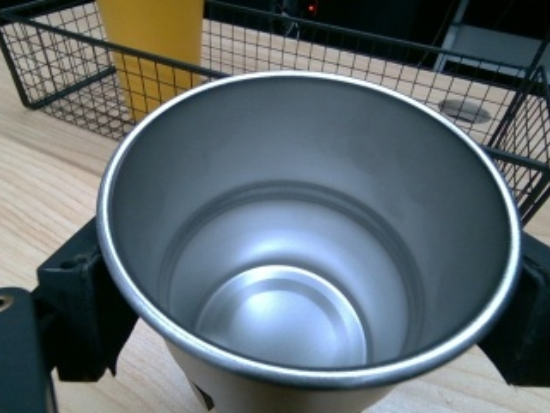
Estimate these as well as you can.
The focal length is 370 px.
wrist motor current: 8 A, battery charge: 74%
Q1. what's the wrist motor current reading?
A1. The wrist motor current is 8 A.

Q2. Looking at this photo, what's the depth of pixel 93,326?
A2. about 6.5 cm

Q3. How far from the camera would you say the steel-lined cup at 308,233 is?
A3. about 12.2 cm

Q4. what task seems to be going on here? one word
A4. Grasping

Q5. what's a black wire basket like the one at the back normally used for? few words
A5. Holding or storing small items

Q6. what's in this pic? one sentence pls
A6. A gripper's dark jaws sit either side of an empty metal-lined cup on a light wood-look surface, with a black wire basket and a yellow cup-like object behind it.

